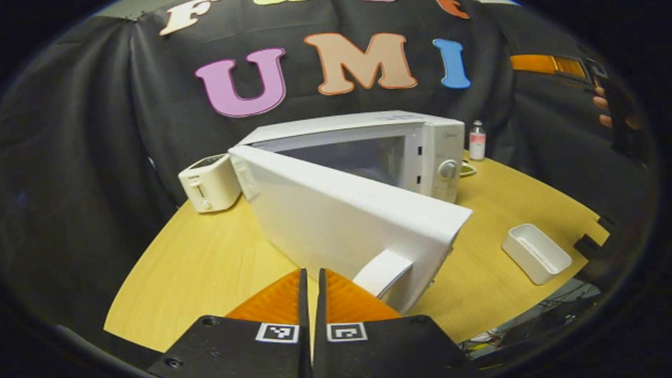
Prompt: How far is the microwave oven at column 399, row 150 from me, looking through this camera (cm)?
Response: 42.6cm.

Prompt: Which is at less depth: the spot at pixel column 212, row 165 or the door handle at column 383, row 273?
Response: The door handle at column 383, row 273.

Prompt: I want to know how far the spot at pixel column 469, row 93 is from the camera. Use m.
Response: 0.733m.

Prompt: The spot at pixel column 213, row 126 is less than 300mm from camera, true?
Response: No.

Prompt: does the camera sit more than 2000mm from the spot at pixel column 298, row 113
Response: No.

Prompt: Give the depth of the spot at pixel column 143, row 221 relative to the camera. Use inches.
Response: 24.3in.

